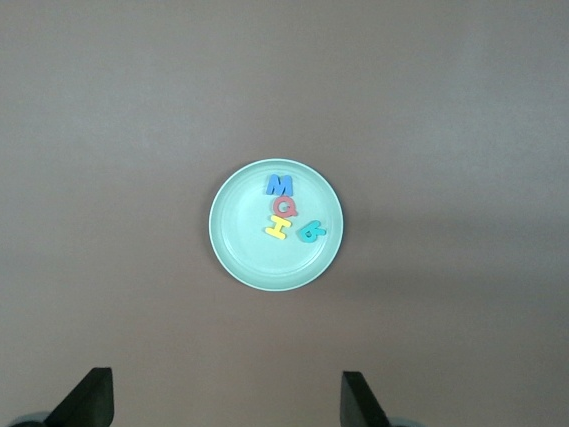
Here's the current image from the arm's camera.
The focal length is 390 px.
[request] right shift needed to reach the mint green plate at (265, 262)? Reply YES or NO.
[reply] YES
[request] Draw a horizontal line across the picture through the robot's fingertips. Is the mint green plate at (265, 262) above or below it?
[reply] Above.
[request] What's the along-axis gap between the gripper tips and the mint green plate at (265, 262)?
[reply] About 44.8 cm.
